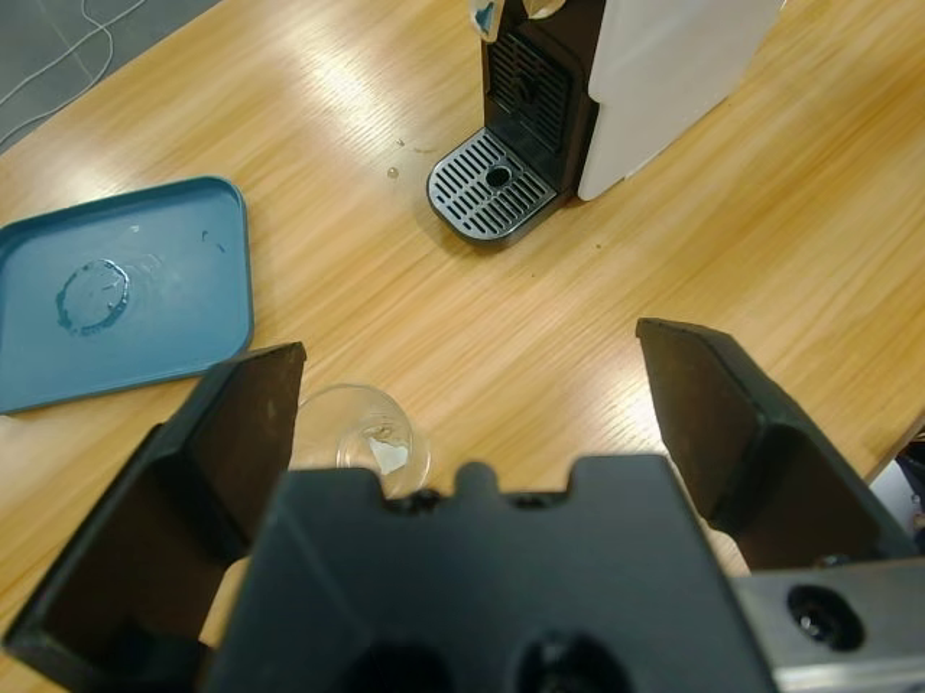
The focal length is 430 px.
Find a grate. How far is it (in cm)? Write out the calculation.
Position in the image: (483, 188)
Opposite edges: (452, 226), (517, 157)
Size in pixels = √((517 − 452)² + (226 − 157)²) = 95 px
Physical size ≈ 7.4 cm
Distance from the camera = focal length × physical size ÷ size in pixels = 430 × 7.4 ÷ 95 = 33.5 cm
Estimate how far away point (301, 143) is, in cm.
37.2
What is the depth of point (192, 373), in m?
0.32
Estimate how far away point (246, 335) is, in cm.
32.3
